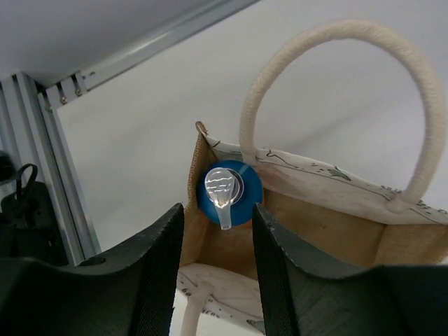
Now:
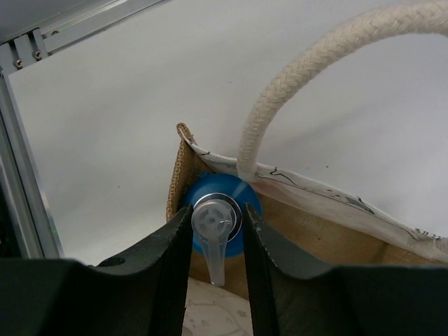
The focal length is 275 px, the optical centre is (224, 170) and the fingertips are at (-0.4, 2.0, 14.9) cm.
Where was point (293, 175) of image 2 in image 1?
[284, 154]
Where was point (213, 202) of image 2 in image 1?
[221, 171]
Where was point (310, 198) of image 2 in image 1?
[304, 179]
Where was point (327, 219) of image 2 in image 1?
[328, 207]
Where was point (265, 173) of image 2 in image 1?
[263, 156]
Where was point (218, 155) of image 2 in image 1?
[226, 143]
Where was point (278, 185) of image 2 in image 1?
[277, 171]
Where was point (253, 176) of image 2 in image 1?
[254, 160]
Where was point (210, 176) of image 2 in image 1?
[221, 163]
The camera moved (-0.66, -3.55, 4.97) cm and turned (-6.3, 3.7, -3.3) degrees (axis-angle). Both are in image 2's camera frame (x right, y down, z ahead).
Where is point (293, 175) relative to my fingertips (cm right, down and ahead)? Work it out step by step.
In image 1: (284, 154)
Lens distortion: small
With the camera's turn undone = (284, 154) rotated by (6.3, -3.7, 3.3) degrees = (268, 127)
Parallax in y = 127 - 175 = -48 px
Pixels from centre = 127 - 170 = -43 px
Depth = (focal length * move down - pixels from centre * move ahead) / parallax = (275 * (-3.55) - (-43) * 4.97) / (-48) = (-976.25 - (-213.71)) / (-48) = -762.54 / (-48) = 15.9 cm
Right of the camera = (x - centre x) * depth / focal length = (293 - 224) * 15.9 / 275 = 4.0 cm
Down from the camera = (y - centre y) * depth / focal length = (175 - 170) * 15.9 / 275 = 0.3 cm
From the fingertips = (right, down, depth) - fingertips = (4.0, 0.3, 15.9) - (-0.4, 2.0, 14.9) = (4.4, -1.7, 1.0) cm
Between the fingers? no
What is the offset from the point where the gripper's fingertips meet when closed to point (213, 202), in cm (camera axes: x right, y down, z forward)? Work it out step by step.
In image 1: (221, 171)
Lens distortion: small
With the camera's turn undone = (221, 171) rotated by (6.3, -3.7, 3.3) degrees = (204, 140)
Parallax in y = 140 - 202 = -62 px
Pixels from centre = 140 - 170 = -30 px
Depth = (focal length * move down - pixels from centre * move ahead) / parallax = (275 * (-3.55) - (-30) * 4.97) / (-62) = (-976.25 - (-149.1)) / (-62) = -827.15 / (-62) = 13.3 cm
Right of the camera = (x - centre x) * depth / focal length = (213 - 224) * 13.3 / 275 = -0.5 cm
Down from the camera = (y - centre y) * depth / focal length = (202 - 170) * 13.3 / 275 = 1.5 cm
From the fingertips = (right, down, depth) - fingertips = (-0.5, 1.5, 13.3) - (-0.4, 2.0, 14.9) = (-0.1, -0.5, -1.6) cm
Between the fingers? maybe
